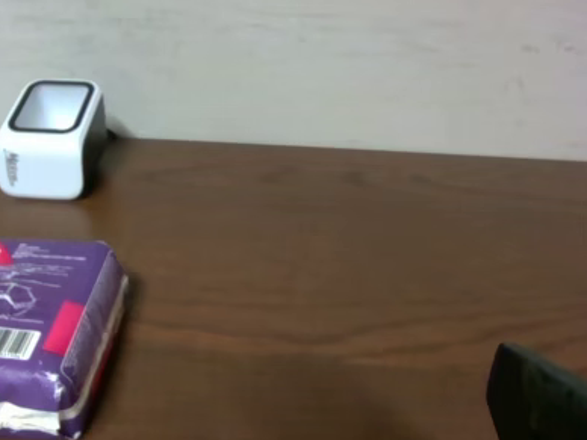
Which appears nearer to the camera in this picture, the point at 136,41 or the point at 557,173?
the point at 136,41

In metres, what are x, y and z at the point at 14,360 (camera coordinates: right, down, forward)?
(-0.132, 0.067, 0.219)

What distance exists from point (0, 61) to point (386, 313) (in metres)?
0.506

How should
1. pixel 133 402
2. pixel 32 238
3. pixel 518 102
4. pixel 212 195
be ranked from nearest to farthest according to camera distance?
1. pixel 133 402
2. pixel 32 238
3. pixel 212 195
4. pixel 518 102

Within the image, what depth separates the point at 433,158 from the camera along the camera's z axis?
58.9 centimetres

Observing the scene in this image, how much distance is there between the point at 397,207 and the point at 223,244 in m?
0.177

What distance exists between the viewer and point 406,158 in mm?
585

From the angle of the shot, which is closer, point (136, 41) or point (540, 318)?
point (540, 318)

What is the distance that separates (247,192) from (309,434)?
0.885 ft

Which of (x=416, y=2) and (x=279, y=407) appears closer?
(x=279, y=407)

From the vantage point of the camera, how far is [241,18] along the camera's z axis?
1.693 feet

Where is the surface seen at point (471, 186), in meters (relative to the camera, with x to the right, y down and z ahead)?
(0.182, -0.035, 0.534)

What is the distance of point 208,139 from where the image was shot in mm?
587

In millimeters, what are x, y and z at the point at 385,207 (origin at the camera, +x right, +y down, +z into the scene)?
(86, -12, 485)

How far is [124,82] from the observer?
1.798 ft

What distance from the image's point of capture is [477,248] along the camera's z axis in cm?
43.8

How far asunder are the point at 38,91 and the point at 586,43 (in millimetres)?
563

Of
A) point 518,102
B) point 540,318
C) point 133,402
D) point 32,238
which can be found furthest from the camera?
point 518,102

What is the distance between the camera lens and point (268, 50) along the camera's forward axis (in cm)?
53.4

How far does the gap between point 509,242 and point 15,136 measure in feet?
1.480

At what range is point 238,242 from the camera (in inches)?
16.49

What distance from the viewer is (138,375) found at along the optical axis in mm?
293

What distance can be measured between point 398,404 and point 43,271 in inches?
8.75
